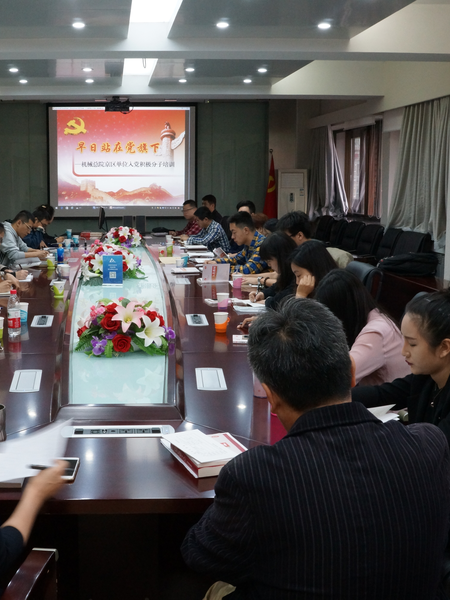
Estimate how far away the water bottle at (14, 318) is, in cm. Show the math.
Endpoints: (13, 289), (14, 341)
Physical span: about 25.8 cm
Span in pixels = sqrt((14 - 13)^2 + (341 - 289)^2) = 52 px
Focal length: about 750 px
Depth = focal length * physical span / span in pixels = 750 * 25.8 / 52 = 372.1 cm
